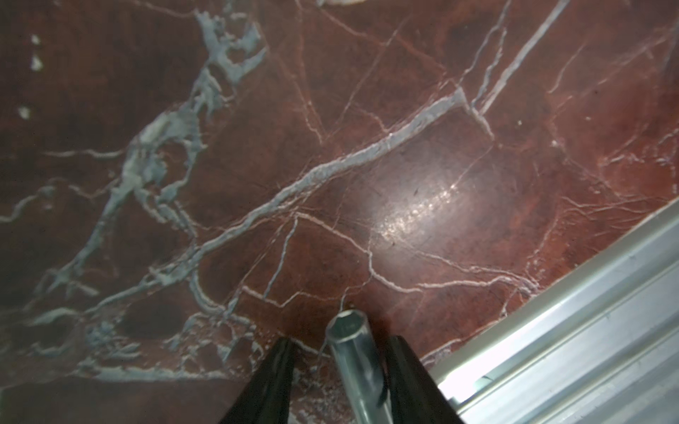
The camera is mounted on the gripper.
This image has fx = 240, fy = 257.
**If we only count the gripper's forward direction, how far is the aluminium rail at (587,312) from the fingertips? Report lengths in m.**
0.015 meters.

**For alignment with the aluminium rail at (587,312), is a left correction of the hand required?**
No.

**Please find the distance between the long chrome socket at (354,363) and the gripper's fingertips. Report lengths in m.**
0.009 meters.

